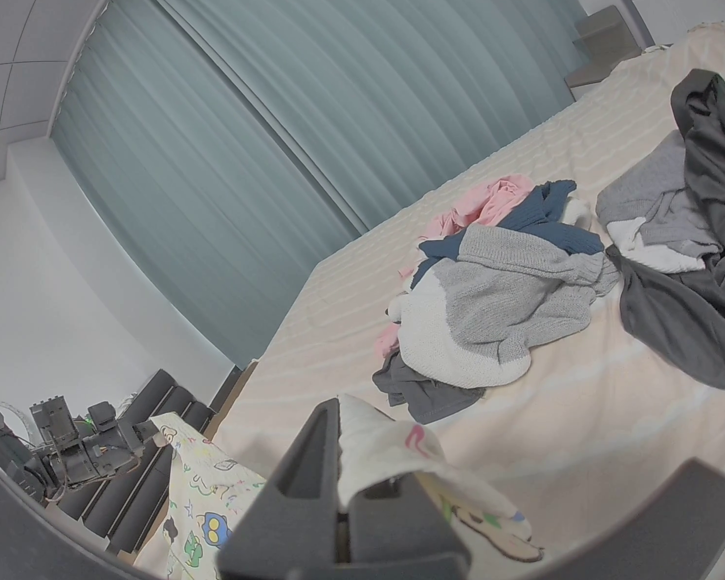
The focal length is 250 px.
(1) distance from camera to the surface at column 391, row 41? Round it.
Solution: Approximately 82 cm.
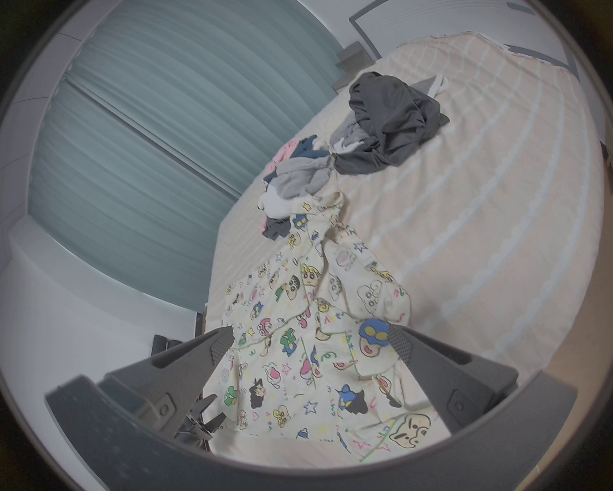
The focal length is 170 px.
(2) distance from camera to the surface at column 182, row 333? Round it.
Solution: Approximately 153 cm.
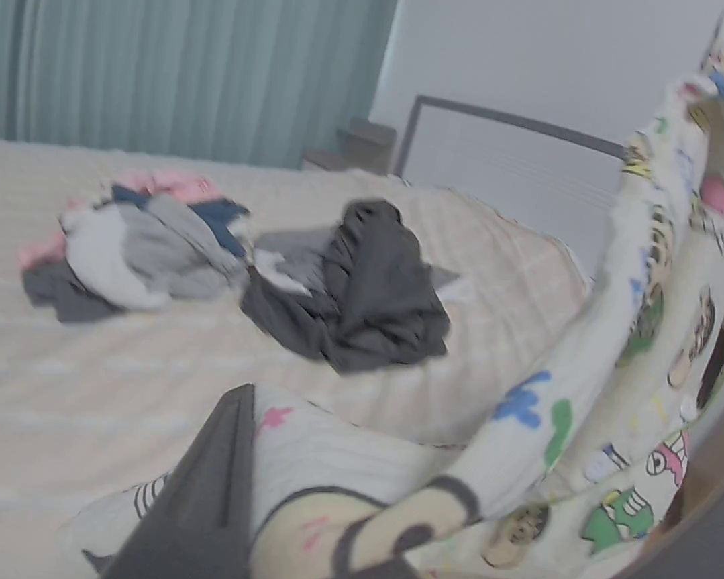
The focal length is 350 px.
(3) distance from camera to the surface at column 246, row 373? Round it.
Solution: Approximately 39 cm.
